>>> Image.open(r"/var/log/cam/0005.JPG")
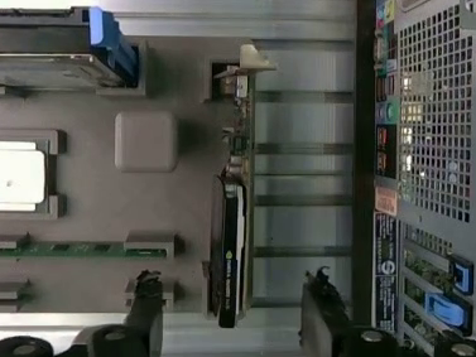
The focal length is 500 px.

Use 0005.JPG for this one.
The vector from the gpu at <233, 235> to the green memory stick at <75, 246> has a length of 130 mm.
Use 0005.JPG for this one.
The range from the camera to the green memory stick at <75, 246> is 361 mm.
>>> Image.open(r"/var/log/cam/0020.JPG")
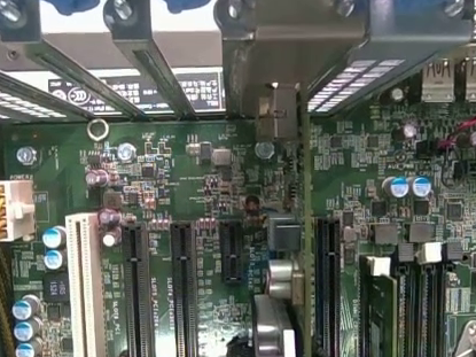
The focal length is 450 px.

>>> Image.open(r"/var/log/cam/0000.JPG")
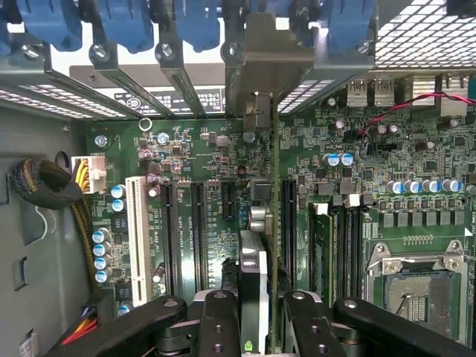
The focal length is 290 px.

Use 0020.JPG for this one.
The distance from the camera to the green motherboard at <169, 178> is 193 mm.
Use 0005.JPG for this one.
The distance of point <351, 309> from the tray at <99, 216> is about 204 mm.
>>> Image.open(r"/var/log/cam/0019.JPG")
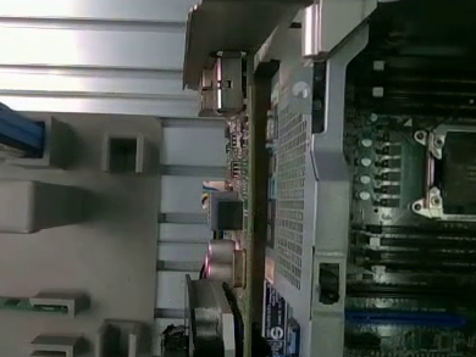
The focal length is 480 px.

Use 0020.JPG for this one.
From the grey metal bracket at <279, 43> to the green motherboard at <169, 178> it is 111 mm.
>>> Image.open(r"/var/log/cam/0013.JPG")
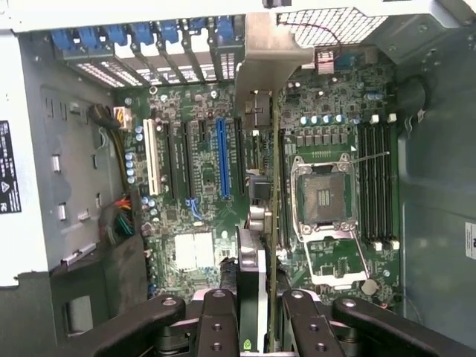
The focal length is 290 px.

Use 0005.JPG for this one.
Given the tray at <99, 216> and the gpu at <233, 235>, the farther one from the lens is the tray.
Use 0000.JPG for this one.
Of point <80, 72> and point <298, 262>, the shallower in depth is point <80, 72>.
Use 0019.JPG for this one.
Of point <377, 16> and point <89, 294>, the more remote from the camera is point <89, 294>.
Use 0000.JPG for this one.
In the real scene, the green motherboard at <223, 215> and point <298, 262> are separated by 64 mm, point to point.
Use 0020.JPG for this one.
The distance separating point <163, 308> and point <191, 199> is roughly 49 mm.
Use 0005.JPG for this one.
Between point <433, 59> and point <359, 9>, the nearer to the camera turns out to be point <433, 59>.
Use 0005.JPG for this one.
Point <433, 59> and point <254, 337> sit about 242 mm from each other.
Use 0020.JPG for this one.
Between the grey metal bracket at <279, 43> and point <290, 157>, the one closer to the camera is the grey metal bracket at <279, 43>.
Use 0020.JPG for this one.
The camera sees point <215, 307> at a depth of 193 mm.
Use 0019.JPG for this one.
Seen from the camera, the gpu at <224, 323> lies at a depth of 125 mm.
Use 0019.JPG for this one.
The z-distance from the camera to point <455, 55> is 396 mm.
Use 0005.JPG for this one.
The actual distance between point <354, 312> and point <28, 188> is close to 257 mm.
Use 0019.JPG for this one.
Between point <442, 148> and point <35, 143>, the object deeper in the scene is point <442, 148>.
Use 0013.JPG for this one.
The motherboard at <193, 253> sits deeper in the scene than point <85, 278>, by 121 mm.
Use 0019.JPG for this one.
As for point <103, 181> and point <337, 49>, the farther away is point <103, 181>.
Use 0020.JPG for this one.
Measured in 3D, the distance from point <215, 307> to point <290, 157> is 72 mm.
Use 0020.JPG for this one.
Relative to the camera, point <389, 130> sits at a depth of 195 mm.
